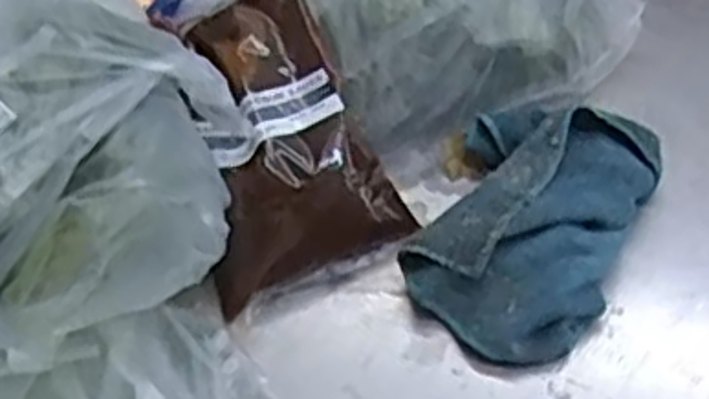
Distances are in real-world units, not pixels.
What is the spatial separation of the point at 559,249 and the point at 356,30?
20.8cm

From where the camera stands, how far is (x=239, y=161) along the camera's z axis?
665 mm

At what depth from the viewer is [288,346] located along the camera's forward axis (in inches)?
25.86

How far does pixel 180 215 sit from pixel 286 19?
0.564ft

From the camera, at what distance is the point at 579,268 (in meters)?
0.612

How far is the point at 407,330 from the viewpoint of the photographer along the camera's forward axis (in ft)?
2.123

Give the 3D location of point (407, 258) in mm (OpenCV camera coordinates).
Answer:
(34, 38, 644)

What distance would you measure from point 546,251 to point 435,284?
2.89 inches

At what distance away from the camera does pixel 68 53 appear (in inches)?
24.39

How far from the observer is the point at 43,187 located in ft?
1.972

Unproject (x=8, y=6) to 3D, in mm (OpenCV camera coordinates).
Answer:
(-212, -119, 647)

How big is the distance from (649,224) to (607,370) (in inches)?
4.57

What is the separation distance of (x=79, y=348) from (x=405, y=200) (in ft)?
0.785

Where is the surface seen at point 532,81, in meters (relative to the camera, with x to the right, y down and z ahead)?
(0.127, -0.084, 0.718)

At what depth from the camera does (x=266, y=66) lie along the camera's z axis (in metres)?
0.695

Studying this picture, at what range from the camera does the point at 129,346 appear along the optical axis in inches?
23.58

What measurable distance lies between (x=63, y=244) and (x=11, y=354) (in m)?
0.063

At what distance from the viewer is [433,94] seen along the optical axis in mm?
705
